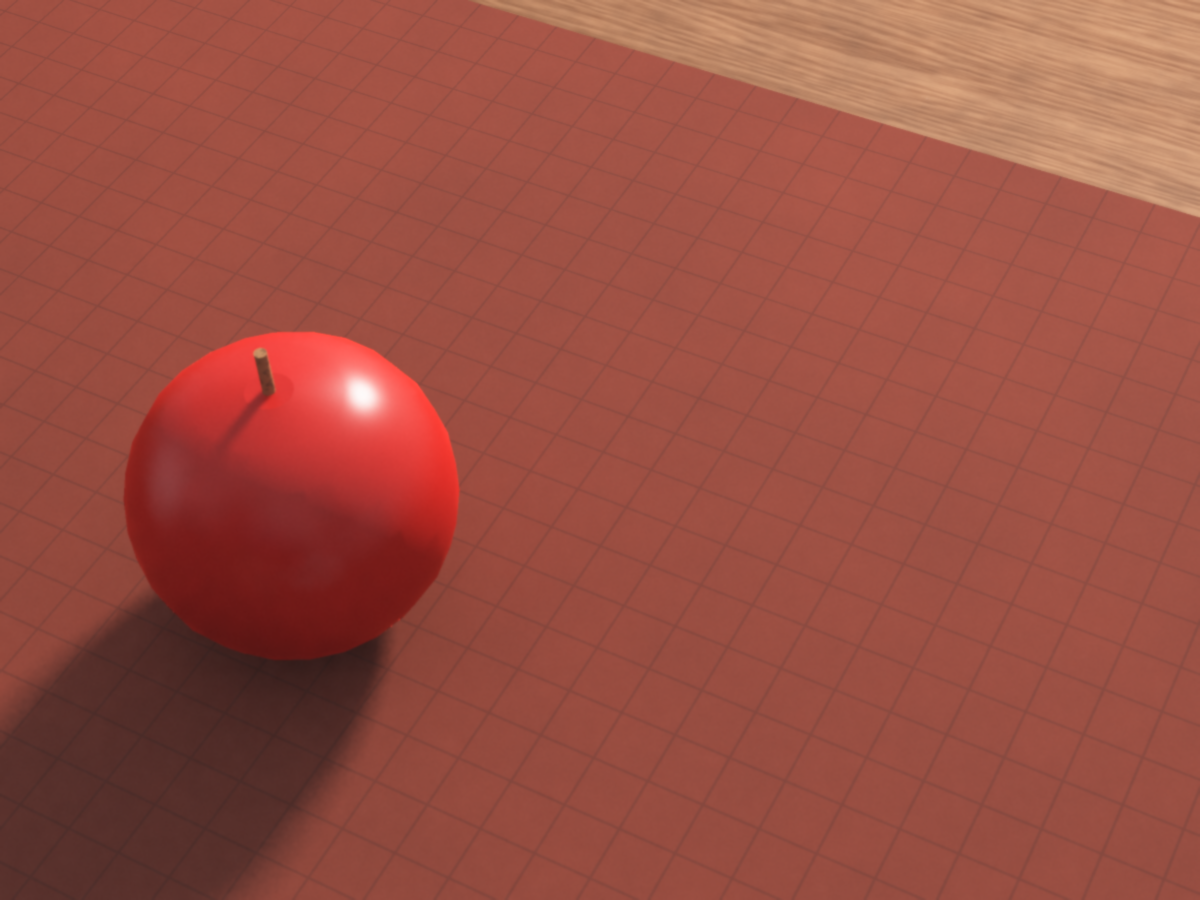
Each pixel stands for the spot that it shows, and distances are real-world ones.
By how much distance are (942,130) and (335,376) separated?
1.416m

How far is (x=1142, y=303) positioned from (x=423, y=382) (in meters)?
0.166

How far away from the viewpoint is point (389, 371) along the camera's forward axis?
40.1 centimetres

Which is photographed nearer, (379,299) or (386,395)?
(386,395)

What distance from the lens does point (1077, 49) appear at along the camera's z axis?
71.10 inches

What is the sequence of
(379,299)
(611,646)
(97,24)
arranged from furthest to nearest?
(97,24) → (379,299) → (611,646)

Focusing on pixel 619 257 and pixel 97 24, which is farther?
pixel 97 24

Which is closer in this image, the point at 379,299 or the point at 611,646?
the point at 611,646

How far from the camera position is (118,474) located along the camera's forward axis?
454mm

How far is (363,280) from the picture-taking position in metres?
0.491

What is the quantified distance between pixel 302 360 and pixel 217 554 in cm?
4.1

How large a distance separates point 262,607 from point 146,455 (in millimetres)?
37

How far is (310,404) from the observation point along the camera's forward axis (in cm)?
38.4

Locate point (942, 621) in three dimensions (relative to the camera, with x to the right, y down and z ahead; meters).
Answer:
(0.069, 0.035, 0.419)

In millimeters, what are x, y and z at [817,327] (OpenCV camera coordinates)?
(50, -28, 475)

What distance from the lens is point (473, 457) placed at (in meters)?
0.453

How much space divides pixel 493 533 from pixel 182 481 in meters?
0.080

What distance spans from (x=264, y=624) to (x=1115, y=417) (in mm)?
192

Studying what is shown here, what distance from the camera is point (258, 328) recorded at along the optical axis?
48.2cm

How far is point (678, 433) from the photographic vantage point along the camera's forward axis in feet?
1.494

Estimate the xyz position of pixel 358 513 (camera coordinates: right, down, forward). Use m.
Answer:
(-0.044, 0.012, 0.380)

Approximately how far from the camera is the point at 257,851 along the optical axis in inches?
15.35

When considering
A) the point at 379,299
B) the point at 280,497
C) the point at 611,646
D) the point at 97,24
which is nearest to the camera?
the point at 280,497
